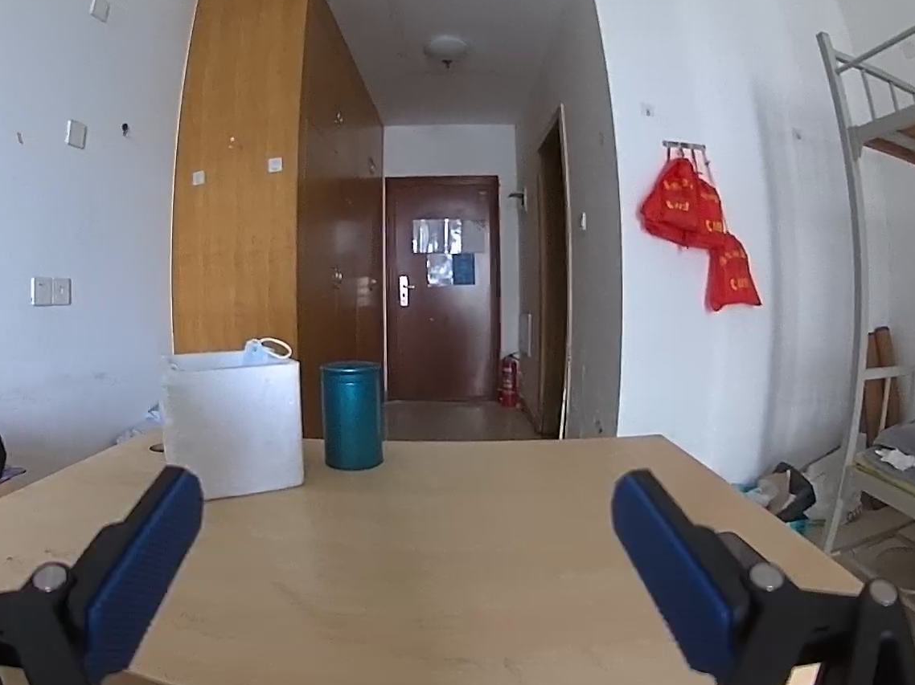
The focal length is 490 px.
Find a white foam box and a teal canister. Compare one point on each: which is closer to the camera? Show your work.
White foam box: pixel (233, 430), depth ≈ 54.3 cm
Teal canister: pixel (351, 416), depth ≈ 66.7 cm
Comparison: 54.3 < 66.7
Closer: white foam box
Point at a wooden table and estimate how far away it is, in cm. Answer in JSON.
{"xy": [446, 587], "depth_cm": 37.2}
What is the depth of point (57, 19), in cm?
104.3
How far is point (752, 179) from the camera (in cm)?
162.4
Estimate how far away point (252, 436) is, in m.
0.560
